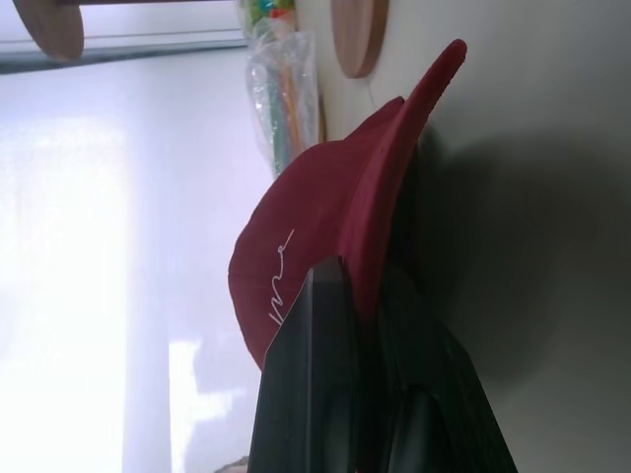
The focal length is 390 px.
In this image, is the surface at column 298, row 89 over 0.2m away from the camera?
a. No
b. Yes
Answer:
b
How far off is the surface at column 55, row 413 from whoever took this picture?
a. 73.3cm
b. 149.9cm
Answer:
a
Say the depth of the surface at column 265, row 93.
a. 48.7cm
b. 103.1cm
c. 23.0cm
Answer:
a
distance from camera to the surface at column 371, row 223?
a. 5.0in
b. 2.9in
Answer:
b
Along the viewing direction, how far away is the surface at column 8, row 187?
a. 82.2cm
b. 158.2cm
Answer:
a
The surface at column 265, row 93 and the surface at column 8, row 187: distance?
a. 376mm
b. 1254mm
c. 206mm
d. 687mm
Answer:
d
